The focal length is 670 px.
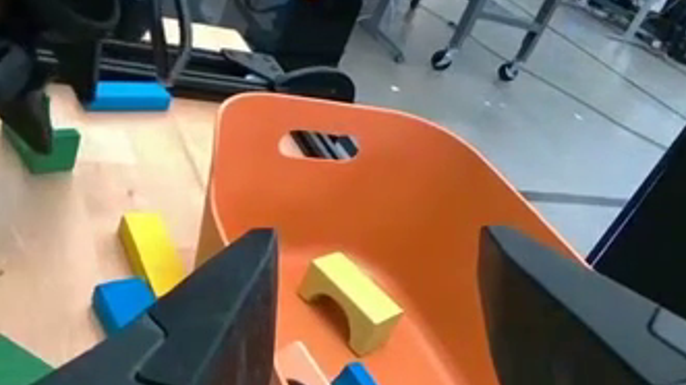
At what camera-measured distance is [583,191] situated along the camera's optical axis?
9.245 feet

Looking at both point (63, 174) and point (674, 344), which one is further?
point (63, 174)

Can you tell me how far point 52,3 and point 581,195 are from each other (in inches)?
104.94

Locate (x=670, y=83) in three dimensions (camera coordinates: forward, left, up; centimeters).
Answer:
(469.1, -226.1, 75.9)

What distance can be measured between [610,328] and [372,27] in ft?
11.683

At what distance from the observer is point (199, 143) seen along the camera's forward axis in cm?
54.9

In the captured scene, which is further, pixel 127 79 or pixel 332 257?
pixel 127 79

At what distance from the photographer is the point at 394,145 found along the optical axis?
0.459 meters

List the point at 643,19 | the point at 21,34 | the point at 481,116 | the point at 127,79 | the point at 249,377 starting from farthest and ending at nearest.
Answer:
the point at 643,19 → the point at 481,116 → the point at 127,79 → the point at 21,34 → the point at 249,377

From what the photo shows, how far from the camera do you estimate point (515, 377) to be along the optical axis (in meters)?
0.093

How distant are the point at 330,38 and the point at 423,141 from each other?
6.780 ft

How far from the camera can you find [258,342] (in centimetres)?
9.1

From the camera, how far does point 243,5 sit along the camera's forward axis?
7.723 ft

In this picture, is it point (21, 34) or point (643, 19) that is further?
point (643, 19)

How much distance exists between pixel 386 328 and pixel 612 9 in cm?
565.5

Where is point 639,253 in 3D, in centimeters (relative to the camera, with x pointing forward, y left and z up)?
(146.5, -62.6, -12.7)

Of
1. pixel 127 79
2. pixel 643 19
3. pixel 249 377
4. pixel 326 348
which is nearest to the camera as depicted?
pixel 249 377

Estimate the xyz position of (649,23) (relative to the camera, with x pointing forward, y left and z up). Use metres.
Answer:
(5.217, -2.376, 1.316)

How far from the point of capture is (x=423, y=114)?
285.4 cm

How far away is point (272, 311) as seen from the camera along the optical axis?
10.2 cm

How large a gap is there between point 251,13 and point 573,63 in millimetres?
2933

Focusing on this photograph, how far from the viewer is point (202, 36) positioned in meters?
0.720
